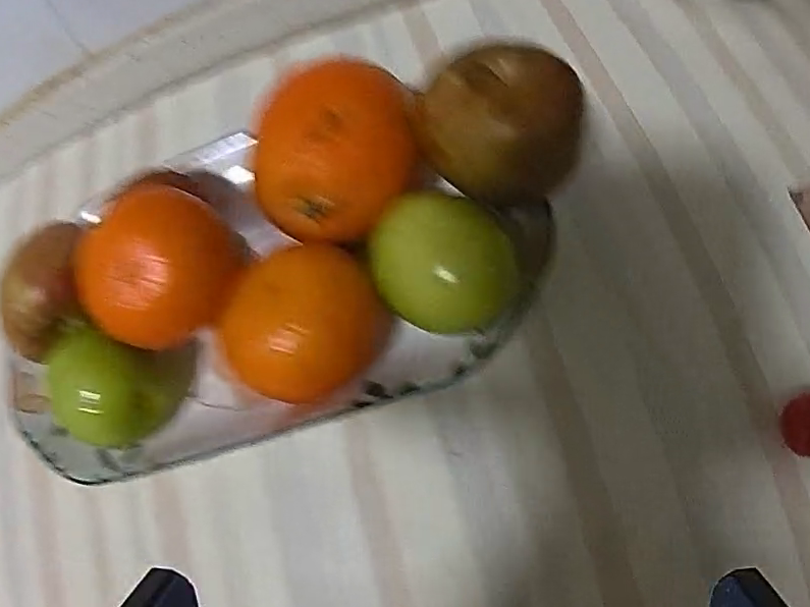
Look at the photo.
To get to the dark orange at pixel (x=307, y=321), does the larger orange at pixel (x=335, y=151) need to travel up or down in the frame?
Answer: down
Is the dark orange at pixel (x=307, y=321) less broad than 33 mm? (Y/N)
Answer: N
